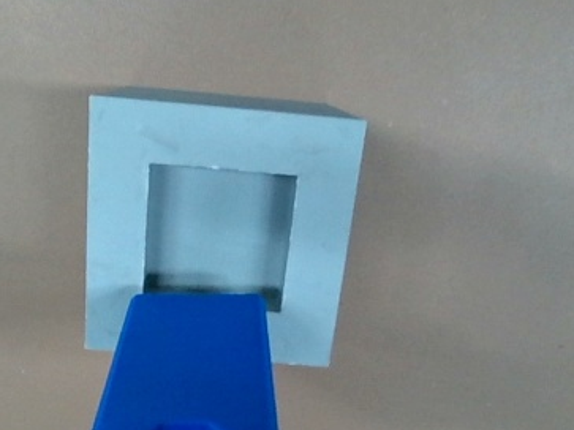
depth excess of the spot at pixel (111, 76) over the spot at pixel (190, 250) ... 50 mm
3D dist the spot at pixel (375, 288) to the spot at pixel (204, 143) ... 139 mm
proximity winner the spot at pixel (375, 288) vs the spot at pixel (204, 143) ... The spot at pixel (204, 143)
camera-to-spot at pixel (500, 135) distance ... 292 mm
camera range to the spot at pixel (214, 22) ... 267 mm
